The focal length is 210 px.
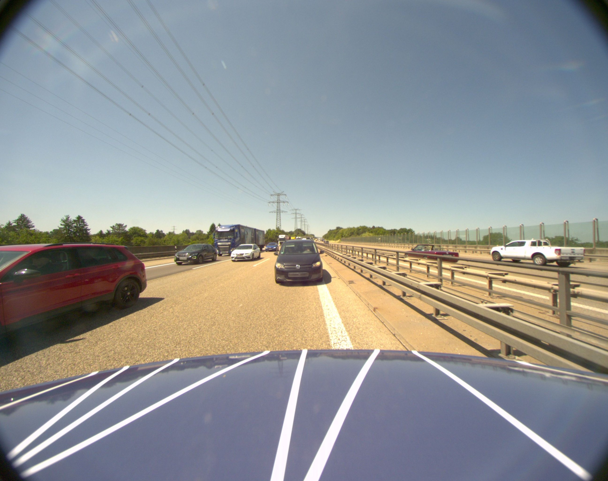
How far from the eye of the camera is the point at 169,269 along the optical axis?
14112 millimetres

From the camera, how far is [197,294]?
23.5 ft

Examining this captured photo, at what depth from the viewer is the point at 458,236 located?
111 ft

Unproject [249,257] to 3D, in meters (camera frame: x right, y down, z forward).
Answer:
(-4.48, 1.19, 17.25)

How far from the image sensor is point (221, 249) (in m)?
25.3

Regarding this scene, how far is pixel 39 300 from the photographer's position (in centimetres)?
352

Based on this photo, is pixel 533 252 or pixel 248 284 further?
pixel 533 252

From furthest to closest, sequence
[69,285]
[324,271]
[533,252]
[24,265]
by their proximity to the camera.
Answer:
1. [533,252]
2. [324,271]
3. [24,265]
4. [69,285]

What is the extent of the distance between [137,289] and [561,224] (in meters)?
32.0

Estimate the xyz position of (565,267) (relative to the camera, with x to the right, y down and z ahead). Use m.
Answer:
(17.88, 1.66, 14.64)

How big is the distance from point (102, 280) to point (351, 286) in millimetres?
6512

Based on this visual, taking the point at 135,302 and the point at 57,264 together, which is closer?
the point at 57,264

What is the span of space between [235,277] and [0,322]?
293 inches

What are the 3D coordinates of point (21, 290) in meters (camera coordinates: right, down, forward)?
(-4.42, 0.74, 3.33)

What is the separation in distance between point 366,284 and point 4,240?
118 m

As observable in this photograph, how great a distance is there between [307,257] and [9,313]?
21.8 feet

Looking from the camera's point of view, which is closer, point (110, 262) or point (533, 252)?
point (110, 262)

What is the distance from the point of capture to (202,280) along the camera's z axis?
9661mm

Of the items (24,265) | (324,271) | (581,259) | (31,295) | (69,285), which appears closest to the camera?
(31,295)

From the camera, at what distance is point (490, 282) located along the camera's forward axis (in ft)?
16.6

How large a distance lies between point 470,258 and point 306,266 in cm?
803

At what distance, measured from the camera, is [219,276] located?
1073cm

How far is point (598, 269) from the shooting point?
12.7m
